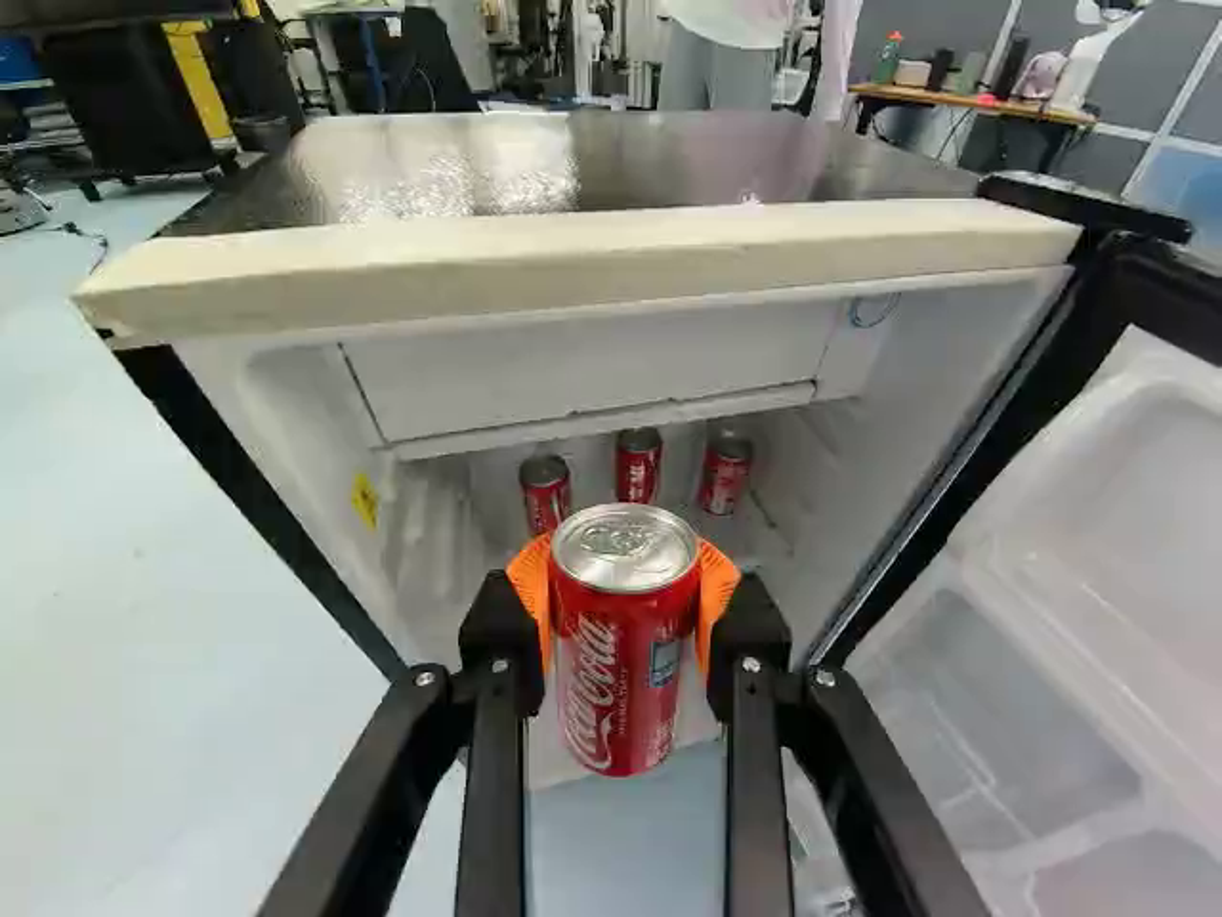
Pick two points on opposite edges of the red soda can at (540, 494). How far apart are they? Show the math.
Actual span: about 5.3 cm
Endpoints: (523, 497), (570, 489)
Span in the image = sqrt((570 - 523)^2 + (497 - 489)^2) = 48 px
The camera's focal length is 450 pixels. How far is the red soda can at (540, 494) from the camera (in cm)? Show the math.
Distance from the camera = focal length * actual span / span in the image = 450 * 5.3 / 48 = 49.7 cm
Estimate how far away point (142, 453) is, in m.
1.190
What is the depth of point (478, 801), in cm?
9.1
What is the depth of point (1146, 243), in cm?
21.1
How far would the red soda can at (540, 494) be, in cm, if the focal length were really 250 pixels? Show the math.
Distance from the camera = focal length * actual span / span in the image = 250 * 5.3 / 48 = 27.6 cm
